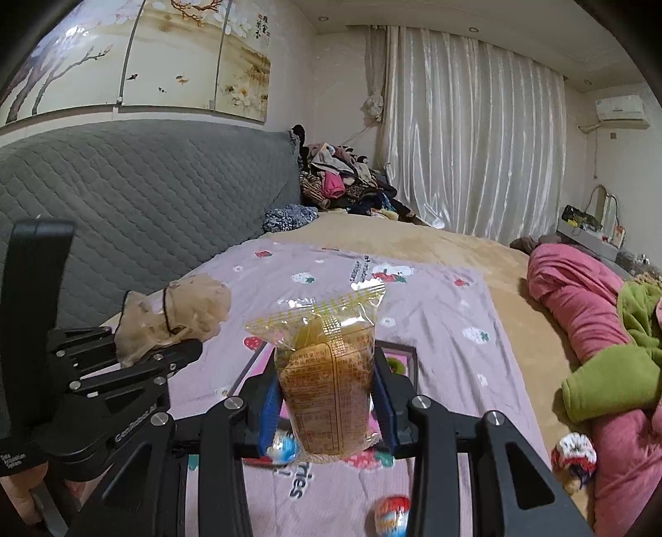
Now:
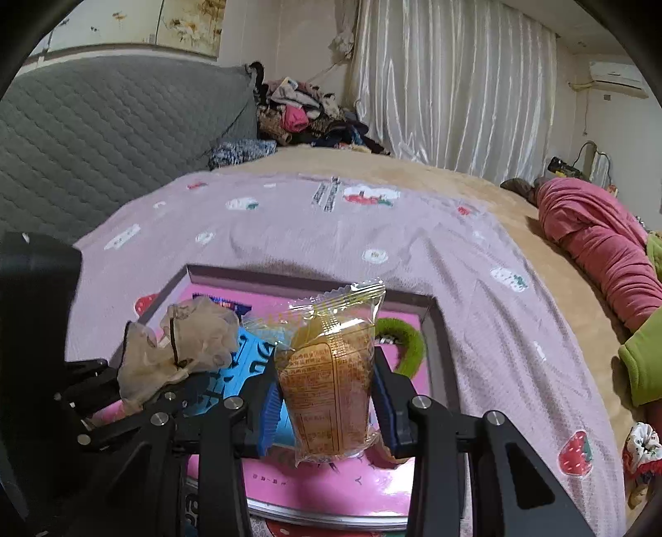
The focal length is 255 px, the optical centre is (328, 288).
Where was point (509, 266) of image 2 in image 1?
[479, 325]
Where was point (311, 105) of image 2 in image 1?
[347, 171]
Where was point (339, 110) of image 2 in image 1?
[371, 175]
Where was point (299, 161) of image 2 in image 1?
[339, 231]
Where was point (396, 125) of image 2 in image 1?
[422, 187]
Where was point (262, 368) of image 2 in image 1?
hidden
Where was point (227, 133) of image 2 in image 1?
[277, 199]
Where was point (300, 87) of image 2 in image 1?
[337, 153]
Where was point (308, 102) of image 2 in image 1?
[344, 168]
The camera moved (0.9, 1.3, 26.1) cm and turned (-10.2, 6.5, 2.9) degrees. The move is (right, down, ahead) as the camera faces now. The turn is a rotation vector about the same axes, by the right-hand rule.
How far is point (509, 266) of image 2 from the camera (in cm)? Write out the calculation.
In image 1: (479, 325)
Lens distortion: too large to triangulate
Estimated depth ≈ 37.9 cm
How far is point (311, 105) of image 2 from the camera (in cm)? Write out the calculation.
In image 1: (347, 171)
Lens distortion: too large to triangulate
Estimated depth ≈ 141.5 cm
